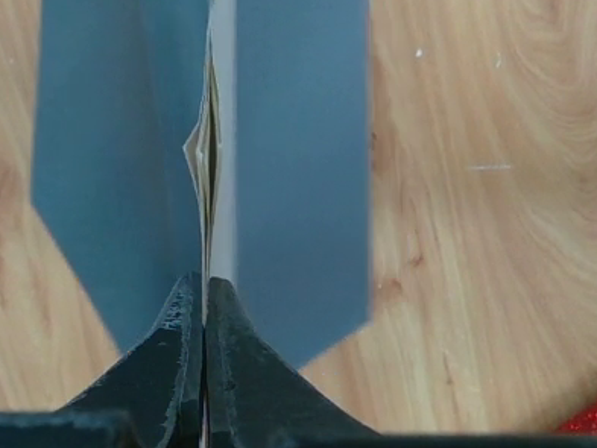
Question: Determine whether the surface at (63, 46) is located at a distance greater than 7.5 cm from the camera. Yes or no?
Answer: Yes.

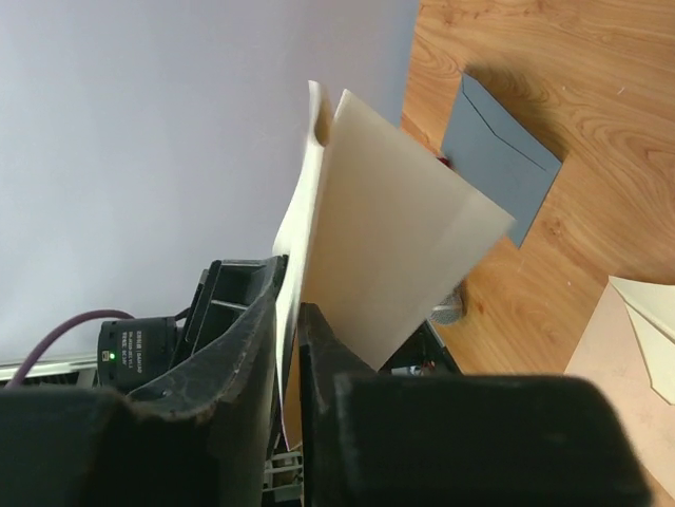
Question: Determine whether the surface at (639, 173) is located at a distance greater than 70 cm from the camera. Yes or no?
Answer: No.

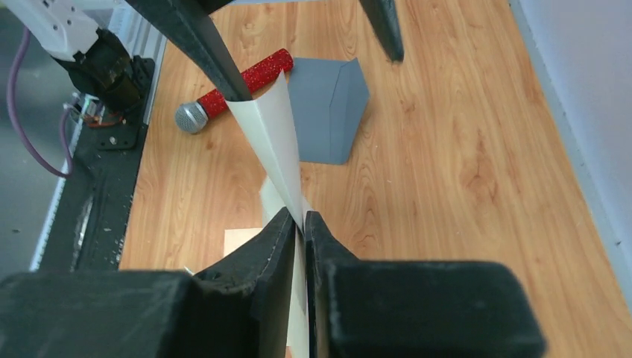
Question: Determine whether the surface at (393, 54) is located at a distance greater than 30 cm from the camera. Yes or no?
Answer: No.

